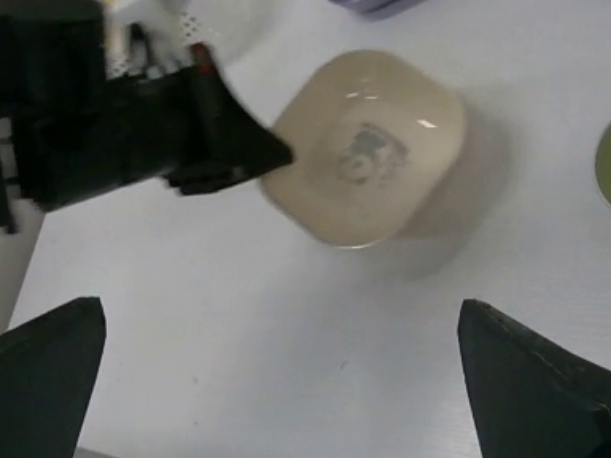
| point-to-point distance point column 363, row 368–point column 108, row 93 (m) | 0.264 |
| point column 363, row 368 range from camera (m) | 0.465 |
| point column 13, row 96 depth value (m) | 0.320 |
